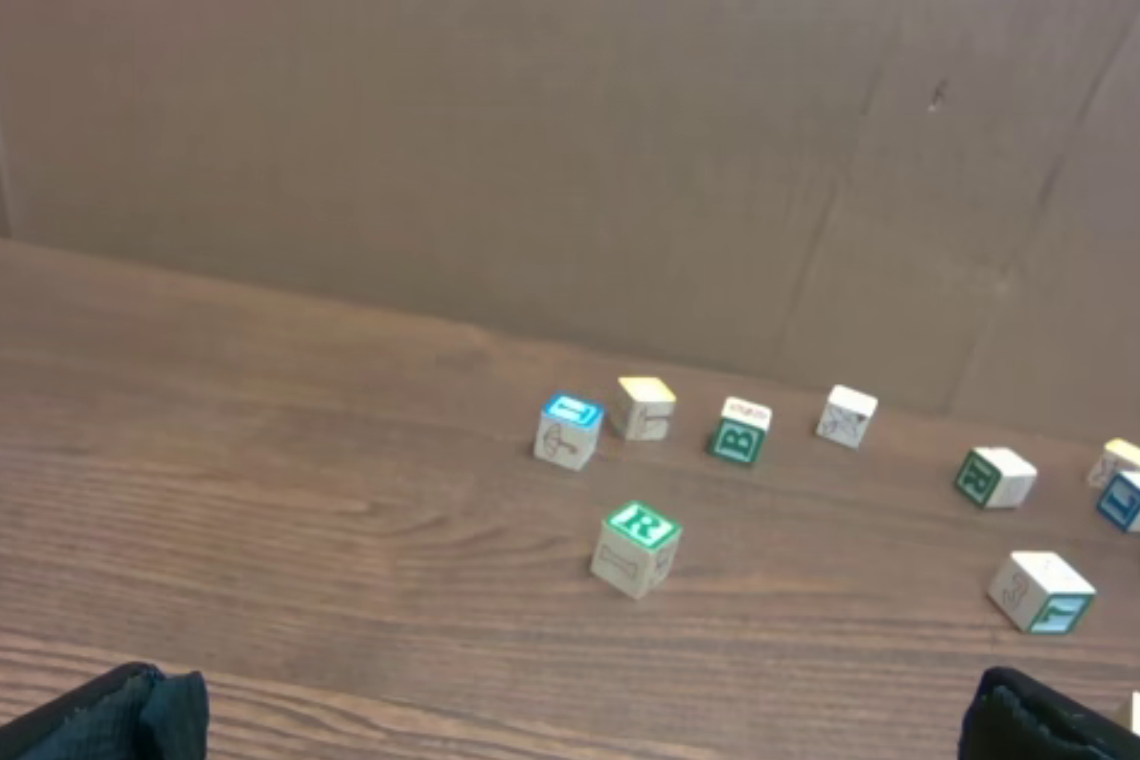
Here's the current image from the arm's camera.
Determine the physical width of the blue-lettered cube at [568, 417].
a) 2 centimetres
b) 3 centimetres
b
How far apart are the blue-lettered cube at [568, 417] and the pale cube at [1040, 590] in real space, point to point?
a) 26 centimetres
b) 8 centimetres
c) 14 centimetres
a
